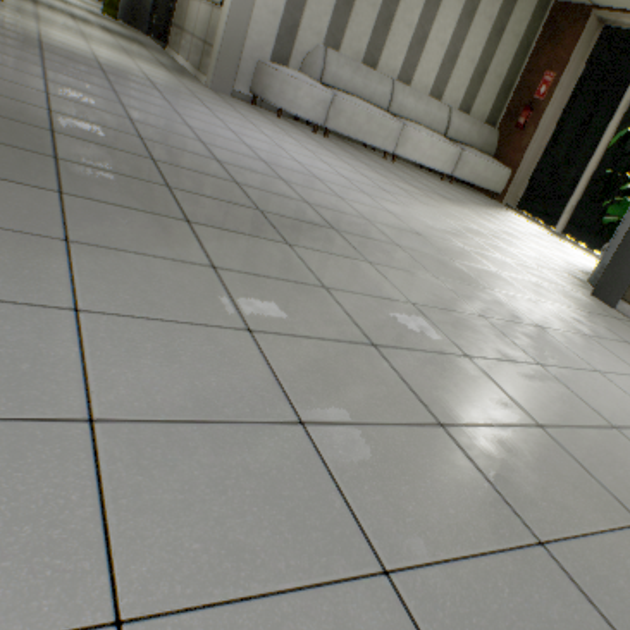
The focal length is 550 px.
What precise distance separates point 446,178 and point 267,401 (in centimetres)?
938

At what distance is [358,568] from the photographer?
3.54 feet

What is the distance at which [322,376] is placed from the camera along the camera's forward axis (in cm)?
177

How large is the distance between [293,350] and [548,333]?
76.9 inches

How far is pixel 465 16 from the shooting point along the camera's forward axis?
8913 mm

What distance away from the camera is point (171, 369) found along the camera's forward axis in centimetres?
154

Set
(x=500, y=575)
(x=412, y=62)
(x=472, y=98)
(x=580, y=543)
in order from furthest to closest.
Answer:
(x=472, y=98) → (x=412, y=62) → (x=580, y=543) → (x=500, y=575)

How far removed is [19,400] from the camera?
1262 mm

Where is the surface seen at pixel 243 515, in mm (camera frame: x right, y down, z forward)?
(-138, 412, 1130)

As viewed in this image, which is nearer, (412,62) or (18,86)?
(18,86)

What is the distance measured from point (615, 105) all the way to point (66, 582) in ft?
31.1

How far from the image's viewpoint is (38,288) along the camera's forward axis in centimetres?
171

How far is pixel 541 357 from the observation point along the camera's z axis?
2.69 metres

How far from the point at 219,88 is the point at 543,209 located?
17.7 feet

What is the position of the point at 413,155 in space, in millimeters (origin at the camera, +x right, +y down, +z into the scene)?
(1622, -2478, 8770)

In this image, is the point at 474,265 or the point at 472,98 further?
the point at 472,98

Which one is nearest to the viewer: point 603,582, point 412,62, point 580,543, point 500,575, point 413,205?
point 500,575

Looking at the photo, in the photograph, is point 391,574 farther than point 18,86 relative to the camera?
No

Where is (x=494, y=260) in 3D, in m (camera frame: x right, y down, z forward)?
(1.57, -0.46, 4.60)

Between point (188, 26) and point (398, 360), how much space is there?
9.34 m

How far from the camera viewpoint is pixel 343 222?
3.82 meters

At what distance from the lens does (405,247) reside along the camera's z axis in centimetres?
384

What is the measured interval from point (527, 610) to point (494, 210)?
7.84m
